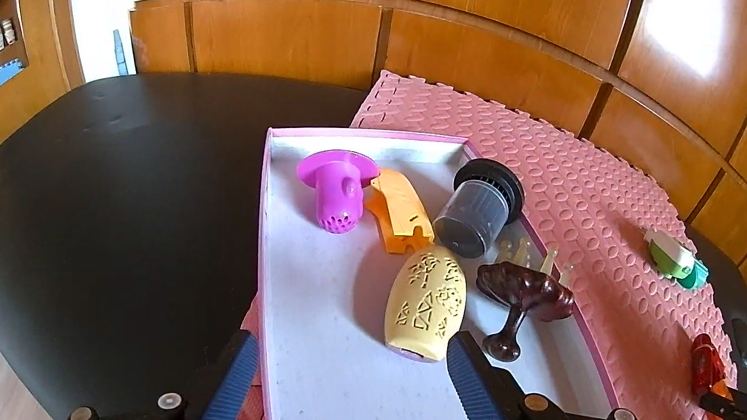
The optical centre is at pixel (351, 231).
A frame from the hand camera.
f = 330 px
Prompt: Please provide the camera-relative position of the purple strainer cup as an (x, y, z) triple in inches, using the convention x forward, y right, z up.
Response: [8.3, -0.4, 1.8]

